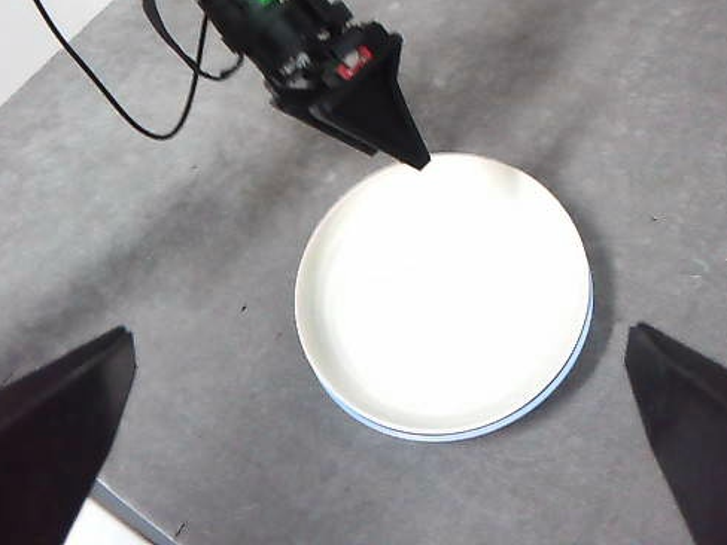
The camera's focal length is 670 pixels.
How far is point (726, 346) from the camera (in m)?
0.407
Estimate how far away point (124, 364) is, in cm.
11.9
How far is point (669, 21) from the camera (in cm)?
58.0
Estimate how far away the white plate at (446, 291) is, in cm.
45.2
